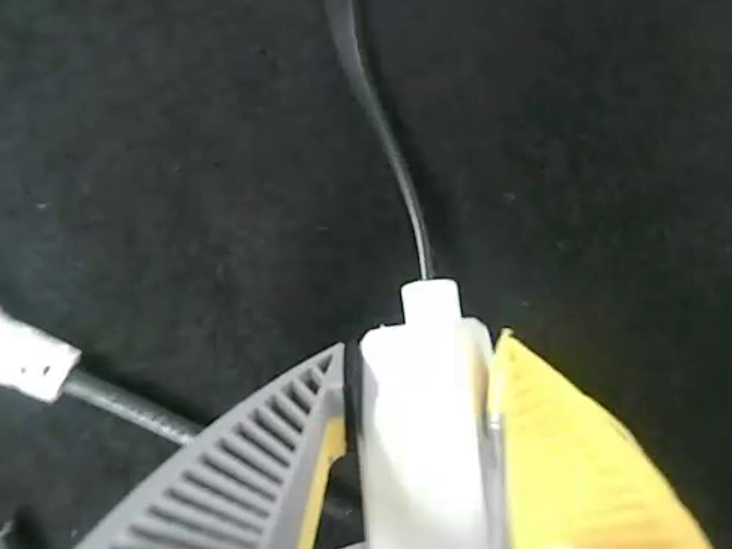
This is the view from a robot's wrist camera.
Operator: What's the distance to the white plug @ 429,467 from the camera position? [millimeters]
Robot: 116
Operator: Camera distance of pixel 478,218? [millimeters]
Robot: 134
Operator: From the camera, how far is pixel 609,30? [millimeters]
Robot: 134
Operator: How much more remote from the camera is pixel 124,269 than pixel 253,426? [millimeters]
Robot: 26
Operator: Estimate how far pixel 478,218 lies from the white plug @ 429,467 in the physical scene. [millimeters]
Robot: 49
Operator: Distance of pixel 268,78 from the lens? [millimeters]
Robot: 131
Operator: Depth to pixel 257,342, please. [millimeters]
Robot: 133
